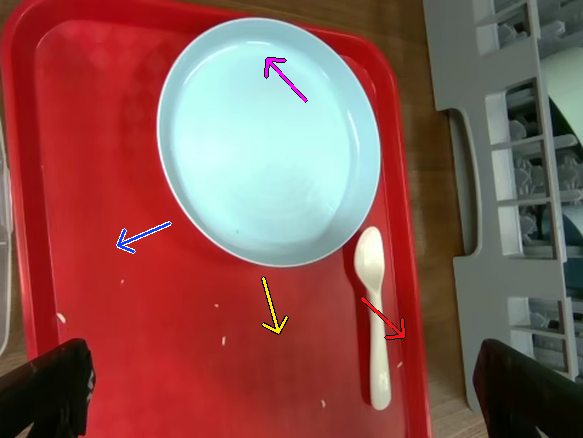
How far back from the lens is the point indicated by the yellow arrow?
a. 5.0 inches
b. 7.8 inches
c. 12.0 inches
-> c. 12.0 inches
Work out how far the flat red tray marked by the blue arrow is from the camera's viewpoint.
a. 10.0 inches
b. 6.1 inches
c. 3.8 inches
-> a. 10.0 inches
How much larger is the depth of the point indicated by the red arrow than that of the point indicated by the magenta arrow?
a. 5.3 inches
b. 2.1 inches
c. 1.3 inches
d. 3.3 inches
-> b. 2.1 inches
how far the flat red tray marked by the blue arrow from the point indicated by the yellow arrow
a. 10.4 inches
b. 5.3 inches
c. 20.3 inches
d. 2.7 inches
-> b. 5.3 inches
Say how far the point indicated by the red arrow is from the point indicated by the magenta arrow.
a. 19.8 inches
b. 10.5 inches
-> b. 10.5 inches
